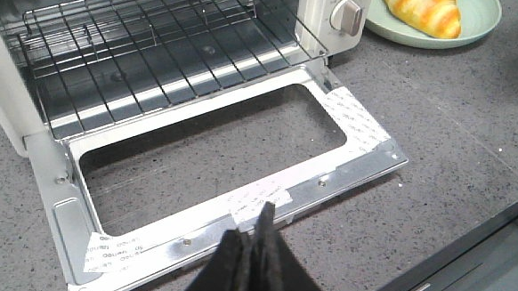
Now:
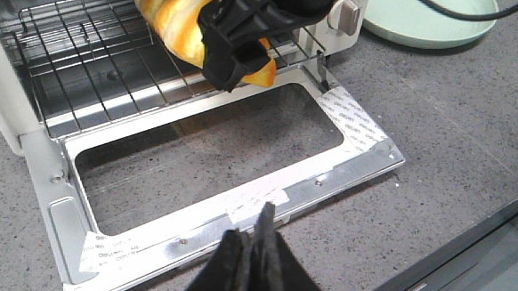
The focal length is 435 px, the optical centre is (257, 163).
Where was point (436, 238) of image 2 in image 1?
[440, 239]
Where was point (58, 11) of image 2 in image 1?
[61, 13]
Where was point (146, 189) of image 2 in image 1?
[150, 190]
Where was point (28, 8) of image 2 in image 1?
[32, 10]
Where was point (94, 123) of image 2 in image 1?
[98, 124]
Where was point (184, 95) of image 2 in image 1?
[188, 96]
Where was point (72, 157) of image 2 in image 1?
[76, 158]
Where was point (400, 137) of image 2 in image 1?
[403, 137]
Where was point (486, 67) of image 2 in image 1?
[489, 67]
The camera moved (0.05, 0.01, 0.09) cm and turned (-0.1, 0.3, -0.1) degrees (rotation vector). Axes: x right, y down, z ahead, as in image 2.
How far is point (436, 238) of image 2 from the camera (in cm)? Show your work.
Same point in image 1: (440, 239)
Lens distortion: small
Without the rotation = (440, 239) rotated by (0.1, -0.3, 0.1) degrees = (437, 238)
Shift in x = 437 - 436 = 1 px, too small to triangulate
Estimated depth ≈ 36.8 cm
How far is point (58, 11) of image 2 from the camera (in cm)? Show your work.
Same point in image 1: (61, 13)
Lens distortion: small
Without the rotation = (61, 13) rotated by (0.1, -0.3, 0.1) degrees = (58, 11)
Shift in x = 58 - 58 = 0 px, too small to triangulate
Estimated depth ≈ 47.4 cm
